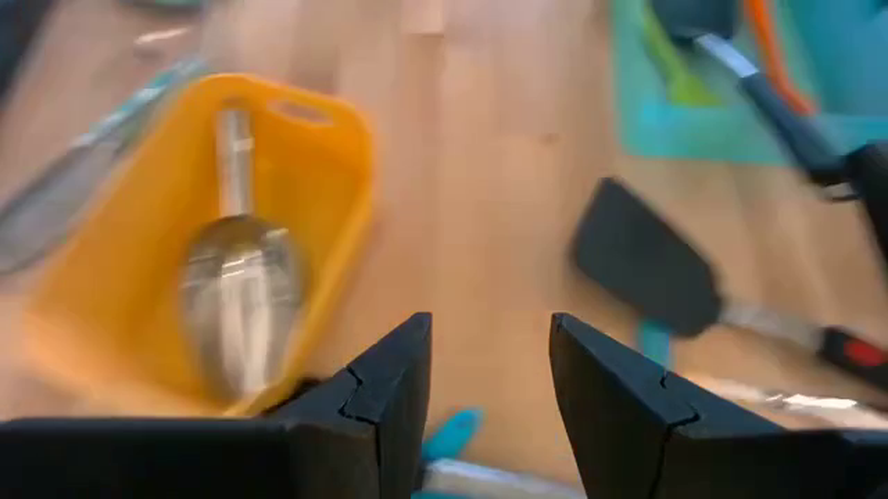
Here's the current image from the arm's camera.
TCP lateral offset to the orange tray at (106, 340) (cm; positive means left): 23.0
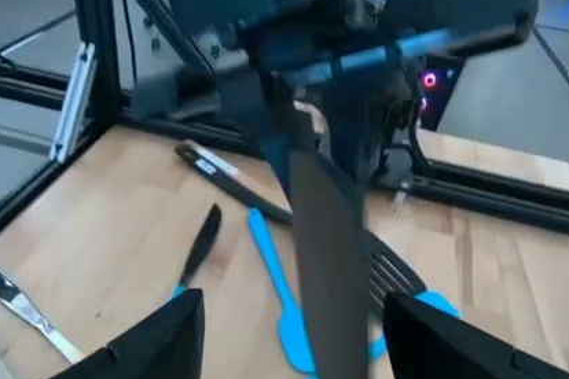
TCP lateral offset to the blue handle at (261, 235) (cm; use signs: + is left): 0.7
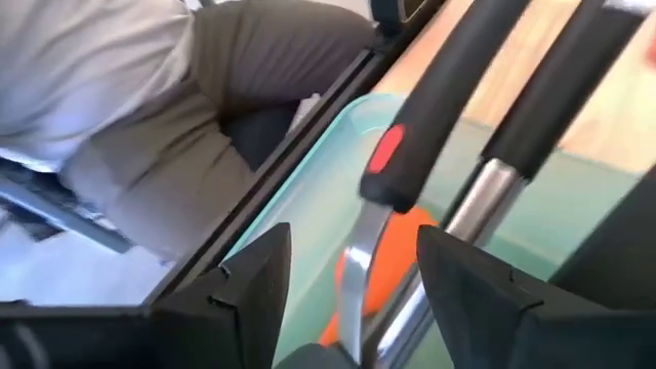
TCP lateral offset to the black handle at (402, 162) (cm; use signs: + is left): -1.3
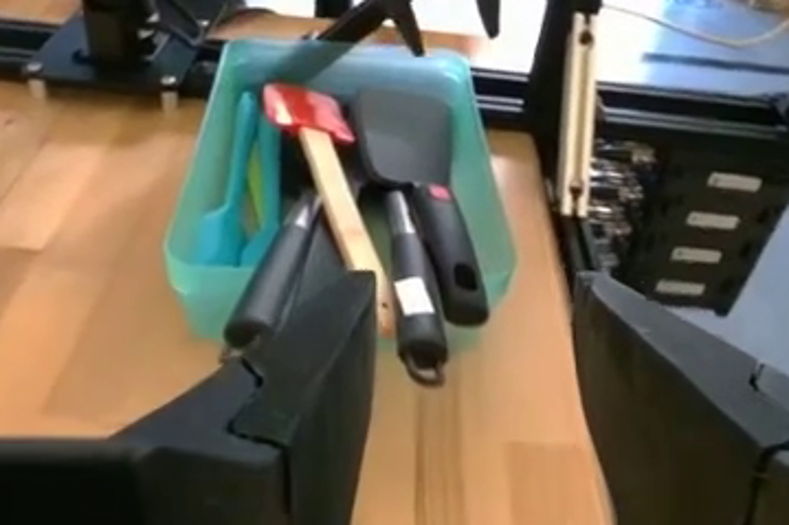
TCP lateral offset to the handle at (423, 339) (cm; count left as positive): 0.4
